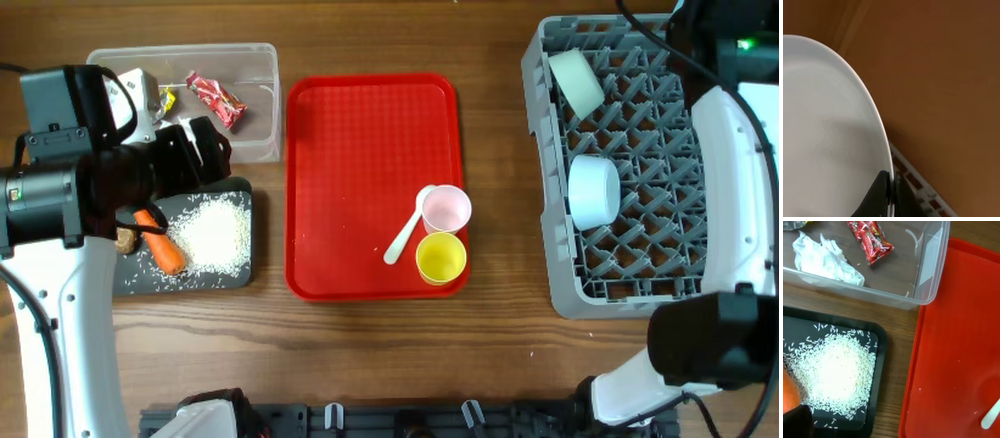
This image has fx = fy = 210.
Operator: So if I just push forward from here, do I pass within 5 cm of the red wrapper at pixel 870,239?
a. Yes
b. No
Robot: b
Operator: How much must you move, and which ways, to put your fingers on the black tray at pixel 859,427?
a. left by 9.5 cm, then down by 20.9 cm, then forward by 18.0 cm
b. right by 9.5 cm, then up by 20.9 cm, then forward by 18.0 cm
c. left by 9.5 cm, then up by 20.9 cm, then forward by 18.0 cm
d. right by 9.5 cm, then down by 20.9 cm, then forward by 18.0 cm
Robot: a
Operator: Question for the scene: gripper goes 50 cm ahead in its facing direction — is the red wrapper at pixel 870,239 still beyond it?
a. Yes
b. No
Robot: b
